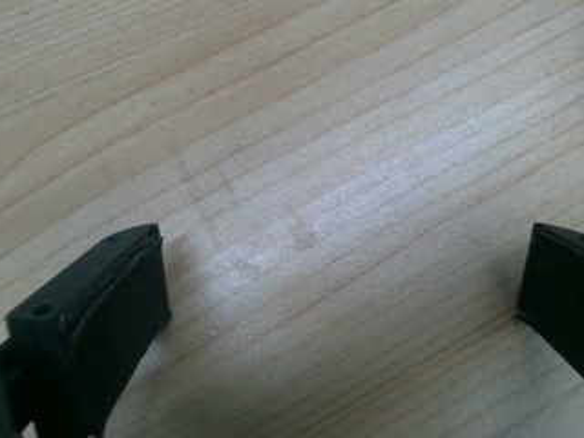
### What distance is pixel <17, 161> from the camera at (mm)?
around 120mm

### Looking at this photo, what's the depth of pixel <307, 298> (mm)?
around 108mm

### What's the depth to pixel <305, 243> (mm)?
around 111mm

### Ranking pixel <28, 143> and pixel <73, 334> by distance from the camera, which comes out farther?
pixel <28, 143>

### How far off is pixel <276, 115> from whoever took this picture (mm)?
around 120mm

